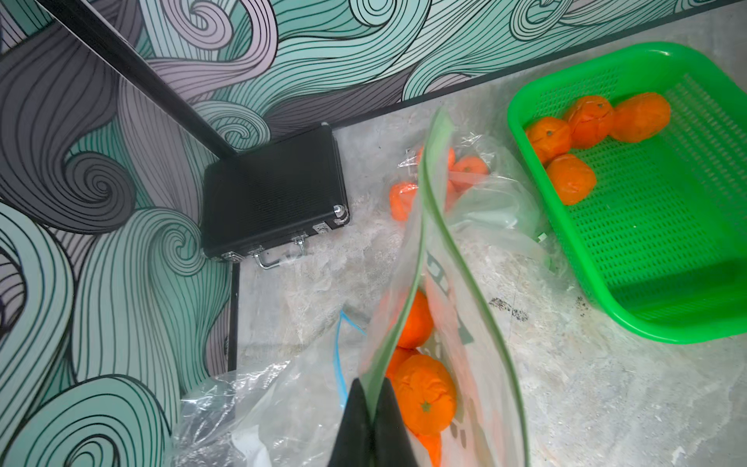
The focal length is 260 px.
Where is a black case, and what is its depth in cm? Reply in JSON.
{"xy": [273, 192], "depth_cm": 52.0}
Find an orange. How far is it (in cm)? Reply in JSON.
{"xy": [572, 176], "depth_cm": 38.9}
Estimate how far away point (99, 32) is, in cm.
41.5
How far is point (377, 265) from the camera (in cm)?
48.4
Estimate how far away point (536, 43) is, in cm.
54.0
